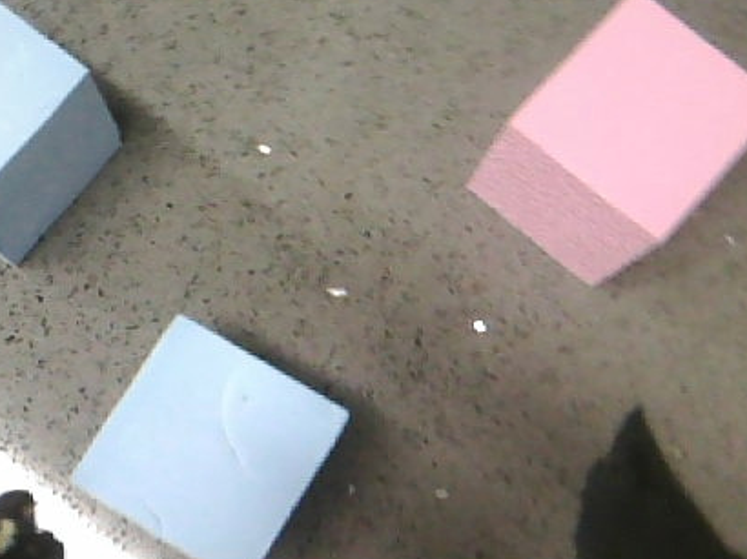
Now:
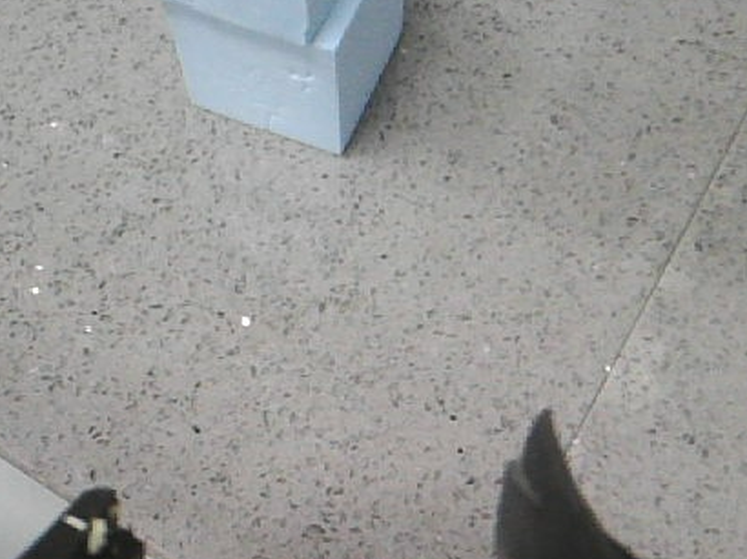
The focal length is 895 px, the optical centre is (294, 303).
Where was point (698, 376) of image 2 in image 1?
out of view
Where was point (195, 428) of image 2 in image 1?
out of view
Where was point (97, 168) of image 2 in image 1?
out of view
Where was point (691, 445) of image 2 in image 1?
out of view
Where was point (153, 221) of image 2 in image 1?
out of view
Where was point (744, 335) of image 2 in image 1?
out of view
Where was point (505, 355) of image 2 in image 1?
out of view
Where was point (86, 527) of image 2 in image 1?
on the gripper
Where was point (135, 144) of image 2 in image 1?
hidden
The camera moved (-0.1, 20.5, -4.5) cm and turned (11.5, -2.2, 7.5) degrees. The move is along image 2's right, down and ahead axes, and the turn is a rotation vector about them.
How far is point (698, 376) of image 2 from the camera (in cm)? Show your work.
Match in image 1: out of view, so can't triangulate
Depth by eye ≈ 28.3 cm
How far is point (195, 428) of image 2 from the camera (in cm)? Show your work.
Match in image 1: out of view, so can't triangulate
Depth by eye ≈ 28.5 cm
